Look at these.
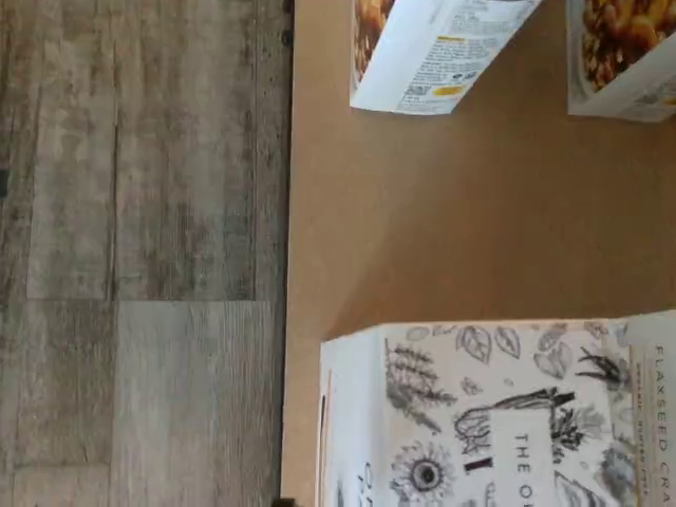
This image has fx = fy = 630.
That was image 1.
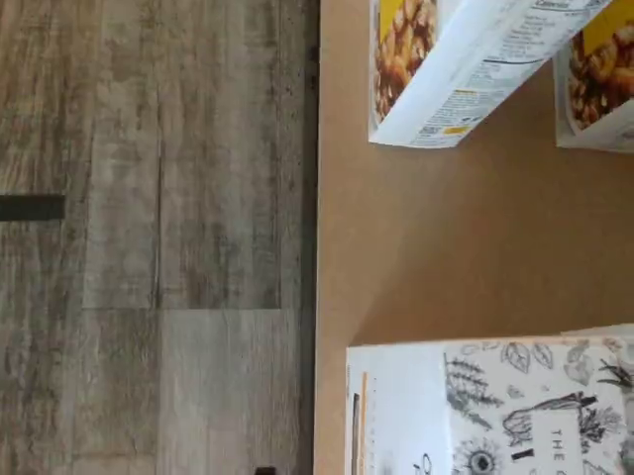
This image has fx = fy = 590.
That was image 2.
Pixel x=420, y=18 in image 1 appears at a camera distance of 10.1 in.
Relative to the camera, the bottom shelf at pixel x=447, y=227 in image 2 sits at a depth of 15.0 in.
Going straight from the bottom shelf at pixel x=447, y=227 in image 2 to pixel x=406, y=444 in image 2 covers 7.5 in.
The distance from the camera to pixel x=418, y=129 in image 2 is 13.8 in.
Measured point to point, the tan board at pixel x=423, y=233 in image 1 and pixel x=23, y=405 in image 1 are 9.9 in apart.
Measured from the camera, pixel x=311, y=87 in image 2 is 18.2 in away.
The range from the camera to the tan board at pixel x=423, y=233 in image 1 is 13.7 in.
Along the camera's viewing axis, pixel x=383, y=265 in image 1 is 13.5 in out.
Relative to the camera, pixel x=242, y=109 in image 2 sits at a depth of 17.8 in.
